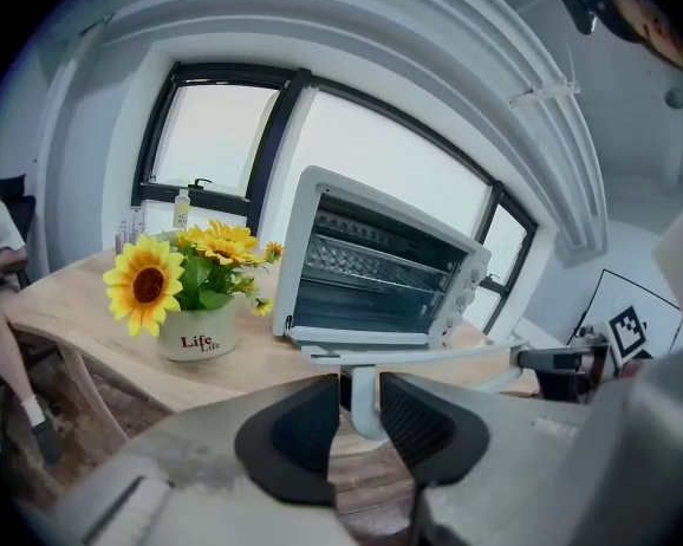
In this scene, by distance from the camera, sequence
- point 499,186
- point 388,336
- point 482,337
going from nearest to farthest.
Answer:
point 388,336 → point 482,337 → point 499,186

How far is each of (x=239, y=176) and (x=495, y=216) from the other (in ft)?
6.597

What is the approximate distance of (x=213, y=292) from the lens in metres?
0.190

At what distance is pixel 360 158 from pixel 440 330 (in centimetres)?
107.4

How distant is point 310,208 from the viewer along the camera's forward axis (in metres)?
0.217

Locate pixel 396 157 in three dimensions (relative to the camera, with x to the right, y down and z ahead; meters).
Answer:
(0.351, -0.765, 1.033)

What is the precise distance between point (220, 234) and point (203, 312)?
118 mm

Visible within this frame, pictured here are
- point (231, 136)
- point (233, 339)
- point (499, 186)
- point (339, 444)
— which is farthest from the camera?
point (499, 186)

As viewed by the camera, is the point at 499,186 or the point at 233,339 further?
the point at 499,186

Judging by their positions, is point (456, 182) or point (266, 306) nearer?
point (266, 306)

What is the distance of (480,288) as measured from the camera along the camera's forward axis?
1473mm

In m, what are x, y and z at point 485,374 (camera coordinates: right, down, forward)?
(0.356, 0.251, 0.326)

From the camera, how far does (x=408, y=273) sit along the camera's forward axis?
0.335 meters

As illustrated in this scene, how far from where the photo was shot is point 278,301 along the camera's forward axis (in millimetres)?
250

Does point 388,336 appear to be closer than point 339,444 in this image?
No

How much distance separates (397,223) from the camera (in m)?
0.274

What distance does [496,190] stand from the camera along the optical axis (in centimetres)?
111.8

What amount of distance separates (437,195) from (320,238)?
1.269m

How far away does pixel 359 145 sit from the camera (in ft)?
3.231

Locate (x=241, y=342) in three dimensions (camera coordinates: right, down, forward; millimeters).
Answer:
(-161, 109, 255)

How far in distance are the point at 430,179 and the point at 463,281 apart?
109.9cm

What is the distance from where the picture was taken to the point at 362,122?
932 millimetres

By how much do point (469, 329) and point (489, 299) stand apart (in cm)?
147.9
